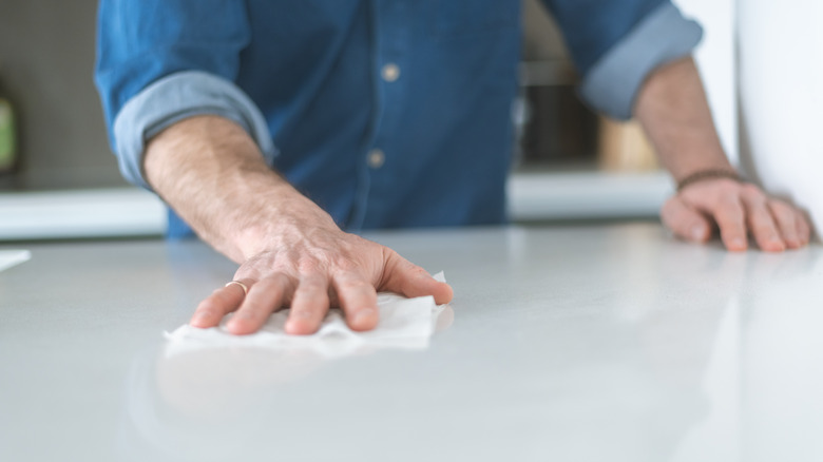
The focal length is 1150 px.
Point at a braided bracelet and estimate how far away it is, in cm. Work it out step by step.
Position in the image: (707, 176)
Edge pixels: (677, 183), (739, 175)
Apparent size = sqrt((739 - 677)**2 + (183 - 175)**2) = 63 px
Actual size ~ 6.0 cm
Distance = focal length * actual size / apparent size = 1150 * 6.0 / 63 = 109.5 cm
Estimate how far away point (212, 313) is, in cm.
72.9
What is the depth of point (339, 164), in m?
1.210
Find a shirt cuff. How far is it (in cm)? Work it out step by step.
Position in the image: (183, 107)
Edge pixels: (113, 130), (252, 102)
Apparent size = sqrt((252 - 113)**2 + (130 - 102)**2) = 142 px
Actual size ~ 12.2 cm
Distance = focal length * actual size / apparent size = 1150 * 12.2 / 142 = 98.8 cm
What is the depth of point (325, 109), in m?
1.190
